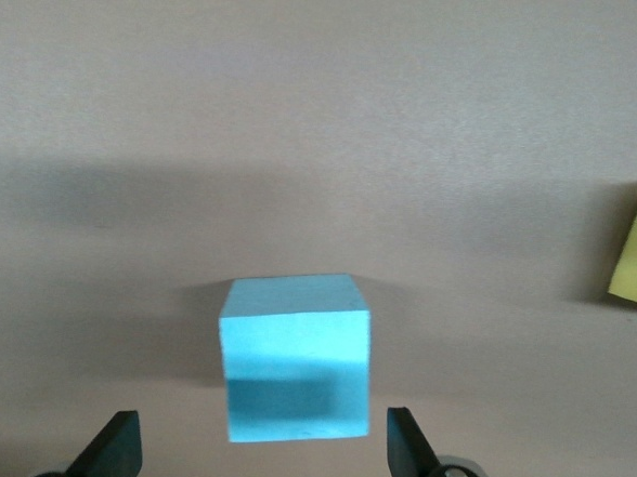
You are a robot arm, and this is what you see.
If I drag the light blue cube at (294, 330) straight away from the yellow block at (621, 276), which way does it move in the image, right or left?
Left
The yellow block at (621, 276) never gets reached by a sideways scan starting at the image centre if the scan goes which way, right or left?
Left
